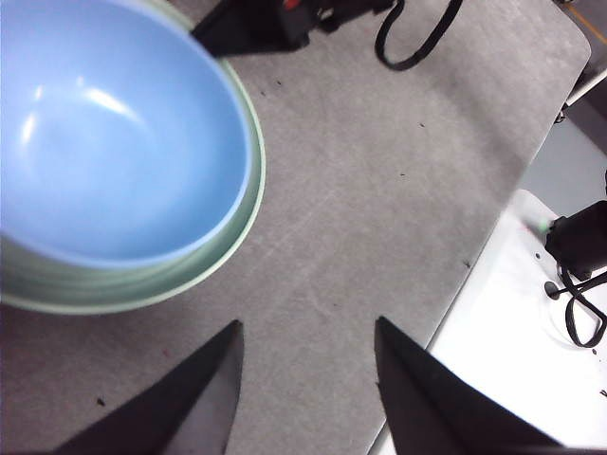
Please report the distance between the lens and the bowl at (x=114, y=134).
1. 164 cm
2. 26 cm
3. 48 cm
4. 89 cm
2
What is the depth value of the desk at (x=380, y=190)?
1. 77 cm
2. 277 cm
3. 41 cm
4. 146 cm
3
Which is the more distant of the plate at (x=241, y=228) and the surface at (x=277, y=235)?
1. the plate at (x=241, y=228)
2. the surface at (x=277, y=235)
2
Looking at this photo, what's the depth of the surface at (x=312, y=220)?
1. 58 cm
2. 23 cm
3. 14 cm
4. 36 cm
4
For the surface at (x=352, y=262) and the surface at (x=90, y=384), which is farther from the camera?
1. the surface at (x=90, y=384)
2. the surface at (x=352, y=262)
2
Depth of the surface at (x=76, y=387) from the viewer?
1. 13 cm
2. 25 cm
3. 48 cm
4. 94 cm
2
I'm wondering how far the plate at (x=241, y=228) is from the bowl at (x=114, y=134).
1. 10 cm
2. 5 cm
3. 17 cm
4. 30 cm
1
